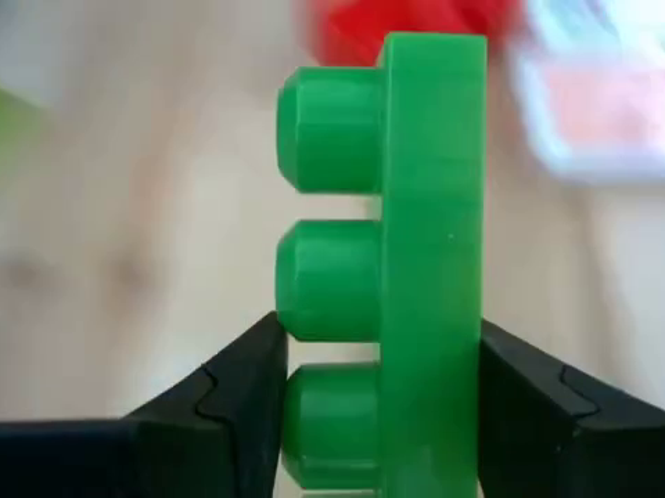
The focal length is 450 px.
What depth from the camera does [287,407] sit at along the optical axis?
0.288 feet

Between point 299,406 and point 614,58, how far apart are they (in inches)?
8.81

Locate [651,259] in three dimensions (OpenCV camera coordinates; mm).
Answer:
(138, 5, 192)

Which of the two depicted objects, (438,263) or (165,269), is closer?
(438,263)

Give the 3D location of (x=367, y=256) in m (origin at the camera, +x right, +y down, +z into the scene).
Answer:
(0.007, 0.001, 0.087)

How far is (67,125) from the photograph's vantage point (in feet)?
0.736

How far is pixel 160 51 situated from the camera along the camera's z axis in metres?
0.243

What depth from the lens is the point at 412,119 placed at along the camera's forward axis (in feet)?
0.274

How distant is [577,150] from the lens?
0.192 metres

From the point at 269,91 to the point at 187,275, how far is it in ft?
0.343

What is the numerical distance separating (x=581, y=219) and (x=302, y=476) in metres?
0.173

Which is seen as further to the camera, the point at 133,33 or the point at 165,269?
the point at 133,33

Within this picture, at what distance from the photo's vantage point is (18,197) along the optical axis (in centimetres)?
20.8

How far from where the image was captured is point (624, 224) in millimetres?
198

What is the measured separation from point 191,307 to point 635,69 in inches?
9.03

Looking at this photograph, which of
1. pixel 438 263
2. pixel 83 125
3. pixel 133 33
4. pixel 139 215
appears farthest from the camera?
pixel 133 33

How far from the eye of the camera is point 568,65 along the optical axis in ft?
0.690

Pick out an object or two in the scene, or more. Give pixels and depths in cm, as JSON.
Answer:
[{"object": "green brick", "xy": [398, 249], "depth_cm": 8.3}]
